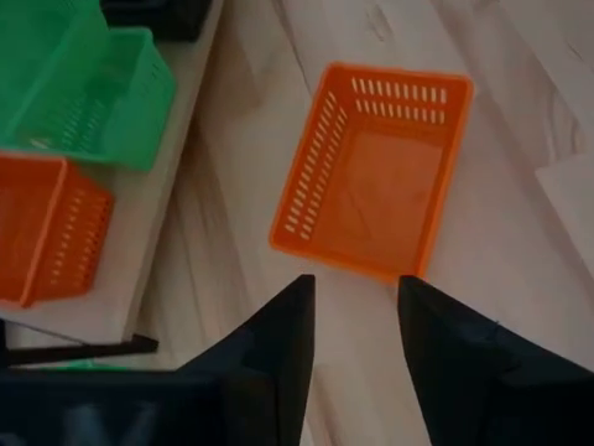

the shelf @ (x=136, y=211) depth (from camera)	356 mm
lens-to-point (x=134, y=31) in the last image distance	324 mm
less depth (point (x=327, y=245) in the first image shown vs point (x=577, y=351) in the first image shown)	Point (x=577, y=351) in the first image shown
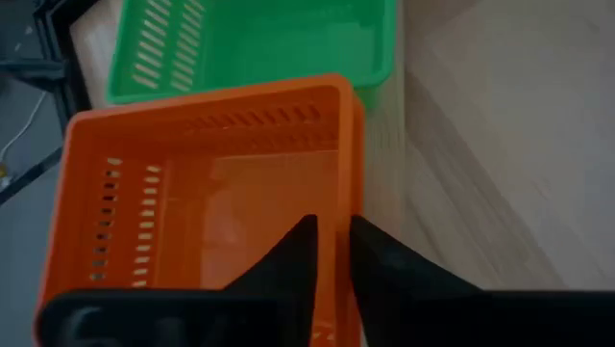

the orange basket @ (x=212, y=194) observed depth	189 mm
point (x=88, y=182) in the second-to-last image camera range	330 mm
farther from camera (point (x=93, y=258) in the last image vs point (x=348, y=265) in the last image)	Point (x=93, y=258) in the last image
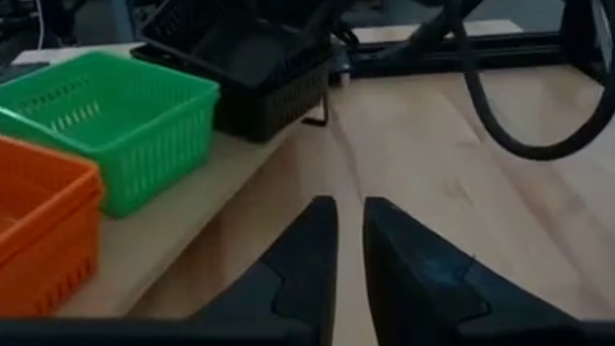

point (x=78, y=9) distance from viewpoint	3484 mm
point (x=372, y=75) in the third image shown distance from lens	642 mm
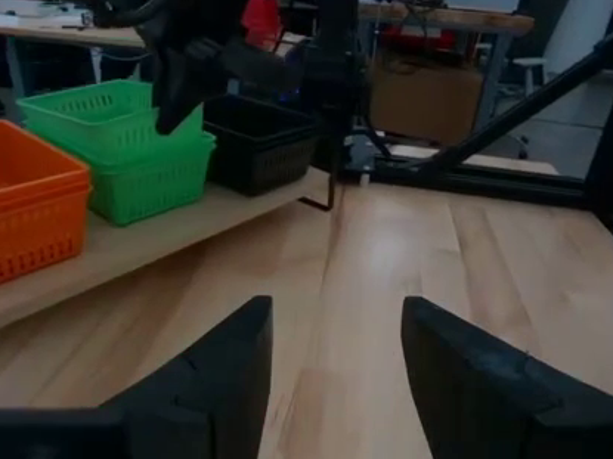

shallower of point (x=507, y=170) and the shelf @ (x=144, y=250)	The shelf @ (x=144, y=250)
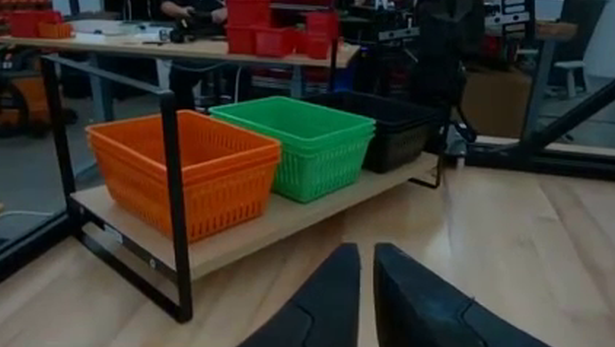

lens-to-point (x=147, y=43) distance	2540 mm
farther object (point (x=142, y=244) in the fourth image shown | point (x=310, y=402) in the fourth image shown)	Point (x=142, y=244) in the fourth image shown
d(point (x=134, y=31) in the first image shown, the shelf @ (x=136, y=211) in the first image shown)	144 mm
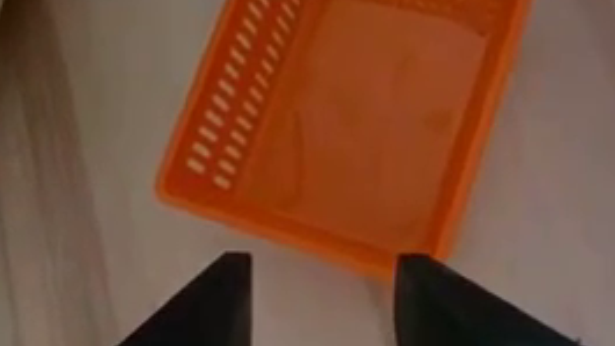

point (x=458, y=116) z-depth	330 mm
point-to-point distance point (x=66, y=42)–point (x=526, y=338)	345 mm
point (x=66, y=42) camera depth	380 mm
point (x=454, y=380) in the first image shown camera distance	70 mm
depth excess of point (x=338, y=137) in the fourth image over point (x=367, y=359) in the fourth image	263 mm
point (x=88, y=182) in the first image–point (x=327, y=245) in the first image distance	198 mm
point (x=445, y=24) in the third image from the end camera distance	1947 mm
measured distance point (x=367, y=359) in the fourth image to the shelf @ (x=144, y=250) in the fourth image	194 mm
